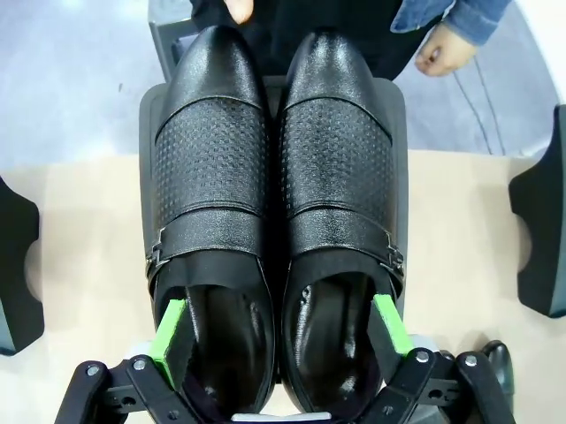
closer one? the point at (x=446, y=405) / the point at (x=493, y=278)
1. the point at (x=493, y=278)
2. the point at (x=446, y=405)
=> 2
I'm checking: the point at (x=485, y=230) further than 81 centimeters from the camera?
1. No
2. Yes
=> 1
Of the point at (x=480, y=200) and the point at (x=520, y=26), which is a longer way from the camera?
1. the point at (x=480, y=200)
2. the point at (x=520, y=26)
=> 2
Measure the point at (x=198, y=297) to the point at (x=446, y=405), straight line.
1. 11.3 centimeters
2. 3.4 centimeters
3. 20.7 centimeters
4. 6.2 centimeters
=> 1
In this picture, how far from the camera is the point at (x=318, y=257)?
1. 15.0 centimeters
2. 7.3 centimeters
=> 1
